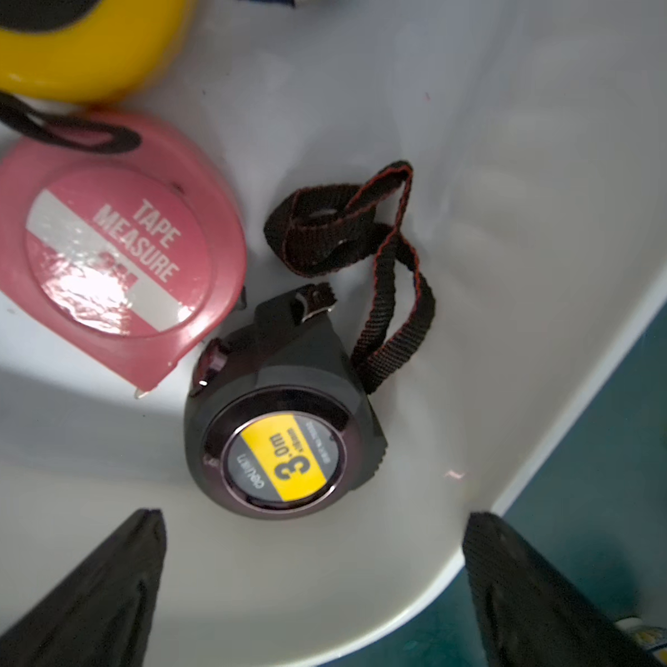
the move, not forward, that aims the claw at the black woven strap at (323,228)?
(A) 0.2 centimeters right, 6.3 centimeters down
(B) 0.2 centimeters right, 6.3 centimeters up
(B) 0.2 centimeters right, 6.3 centimeters up
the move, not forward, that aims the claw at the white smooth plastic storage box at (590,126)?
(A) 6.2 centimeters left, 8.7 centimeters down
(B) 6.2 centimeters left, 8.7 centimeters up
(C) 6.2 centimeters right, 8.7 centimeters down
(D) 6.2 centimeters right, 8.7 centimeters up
(D) 6.2 centimeters right, 8.7 centimeters up
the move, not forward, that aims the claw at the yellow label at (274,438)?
1.2 centimeters left, 1.4 centimeters up
